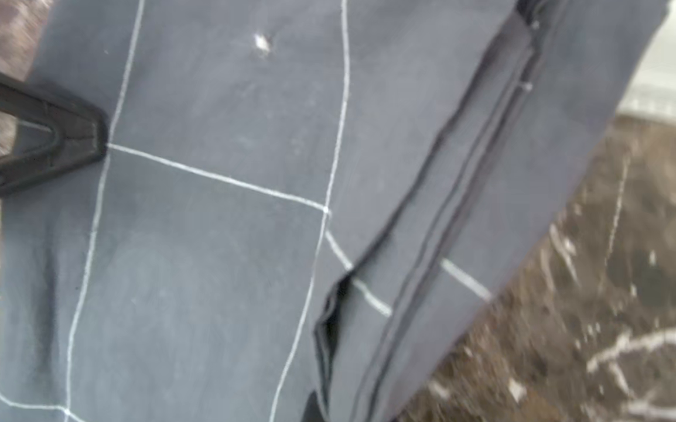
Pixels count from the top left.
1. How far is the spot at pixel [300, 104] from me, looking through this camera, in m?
0.11 meters.
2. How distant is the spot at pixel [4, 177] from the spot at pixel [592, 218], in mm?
232 millimeters.
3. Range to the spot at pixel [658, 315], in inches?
7 inches.
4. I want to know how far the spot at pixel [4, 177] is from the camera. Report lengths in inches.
5 inches.
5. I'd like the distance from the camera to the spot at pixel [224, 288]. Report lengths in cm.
13 centimeters.
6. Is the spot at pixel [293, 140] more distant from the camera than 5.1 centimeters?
Yes.
